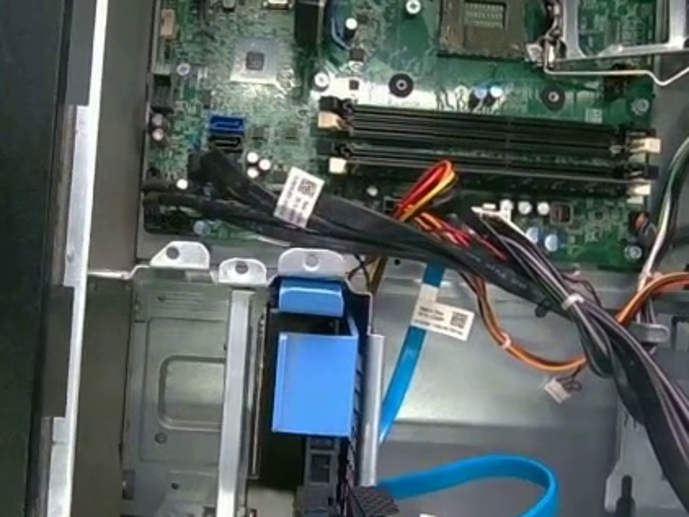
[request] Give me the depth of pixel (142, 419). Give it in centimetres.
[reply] 31.3 cm.
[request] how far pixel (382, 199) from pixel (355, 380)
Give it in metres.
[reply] 0.151 m.
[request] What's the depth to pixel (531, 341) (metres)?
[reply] 0.331 m.
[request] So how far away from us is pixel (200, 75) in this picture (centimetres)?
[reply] 30.8 cm.
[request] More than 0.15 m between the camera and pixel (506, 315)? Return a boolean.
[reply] True
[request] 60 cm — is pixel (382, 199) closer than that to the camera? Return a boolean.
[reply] True
